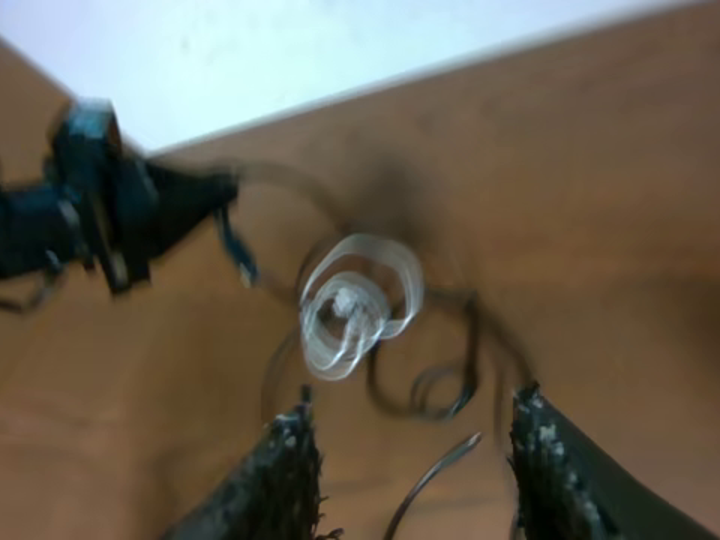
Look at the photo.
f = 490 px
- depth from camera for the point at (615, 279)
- 14.6 in
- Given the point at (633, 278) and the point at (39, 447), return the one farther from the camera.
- the point at (39, 447)
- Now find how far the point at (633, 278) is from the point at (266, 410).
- 14.5 in
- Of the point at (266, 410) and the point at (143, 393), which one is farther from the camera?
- the point at (143, 393)
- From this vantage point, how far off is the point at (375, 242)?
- 21.5 in
